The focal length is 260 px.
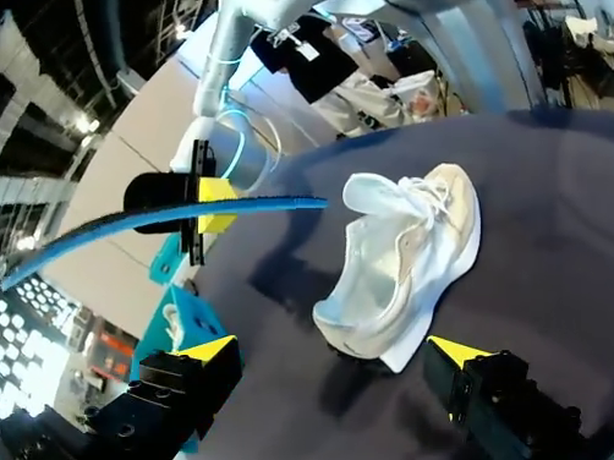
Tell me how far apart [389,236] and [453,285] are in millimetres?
101

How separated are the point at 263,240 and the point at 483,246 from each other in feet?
1.872

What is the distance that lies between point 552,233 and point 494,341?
14.9 centimetres

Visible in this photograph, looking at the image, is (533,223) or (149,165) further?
(149,165)

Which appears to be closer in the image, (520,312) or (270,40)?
(520,312)

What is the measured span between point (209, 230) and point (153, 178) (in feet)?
0.352

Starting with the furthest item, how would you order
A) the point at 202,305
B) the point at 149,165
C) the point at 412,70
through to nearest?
the point at 412,70 > the point at 149,165 > the point at 202,305

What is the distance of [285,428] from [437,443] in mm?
223

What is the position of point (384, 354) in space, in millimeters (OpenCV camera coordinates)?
(80, 131, 242)

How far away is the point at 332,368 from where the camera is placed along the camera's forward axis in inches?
12.54

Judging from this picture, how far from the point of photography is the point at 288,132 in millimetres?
2265

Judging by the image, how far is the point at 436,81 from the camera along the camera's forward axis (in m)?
1.827

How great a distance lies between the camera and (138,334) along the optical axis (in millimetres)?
2175

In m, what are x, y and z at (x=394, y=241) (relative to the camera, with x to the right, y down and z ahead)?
(0.109, 0.014, 0.311)

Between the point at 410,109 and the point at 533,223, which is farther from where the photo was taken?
the point at 410,109

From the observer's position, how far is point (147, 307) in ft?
7.090

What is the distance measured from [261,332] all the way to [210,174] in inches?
13.29

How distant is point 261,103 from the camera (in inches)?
81.28

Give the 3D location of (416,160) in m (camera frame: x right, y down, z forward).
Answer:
(0.211, -0.138, 0.462)

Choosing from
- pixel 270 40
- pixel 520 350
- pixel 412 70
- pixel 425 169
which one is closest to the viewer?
pixel 520 350

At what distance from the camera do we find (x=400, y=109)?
5.079ft

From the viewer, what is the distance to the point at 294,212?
69.6 centimetres

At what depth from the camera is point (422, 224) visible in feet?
0.775
